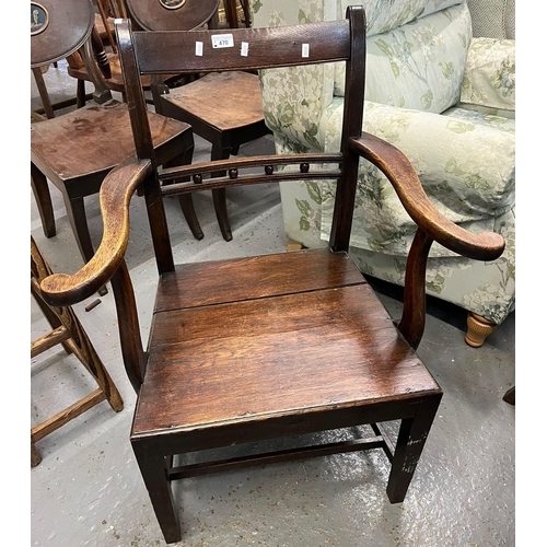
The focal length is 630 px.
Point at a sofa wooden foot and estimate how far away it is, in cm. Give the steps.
Location: (478, 329)
Endpoints: (473, 347), (483, 317)
Size in the image = sqrt((483 - 473)^2 + (347 - 317)^2) = 32 px
Actual size ≈ 8.6 cm
Distance = focal length * actual size / size in the image = 630 * 8.6 / 32 = 169.3 cm
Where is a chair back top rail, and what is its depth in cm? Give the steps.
Location: (241, 48)
Endpoints: (140, 53), (348, 42)
Size in the image = sqrt((348 - 140)^2 + (53 - 42)^2) = 208 px
Actual size ≈ 42.7 cm
Distance = focal length * actual size / size in the image = 630 * 42.7 / 208 = 129.3 cm
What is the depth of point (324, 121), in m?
1.644
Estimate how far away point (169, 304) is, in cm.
137.3
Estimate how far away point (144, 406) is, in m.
1.173
